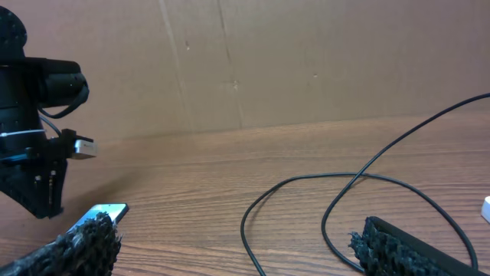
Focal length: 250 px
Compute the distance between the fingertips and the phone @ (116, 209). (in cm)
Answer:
It measures 39.9 centimetres.
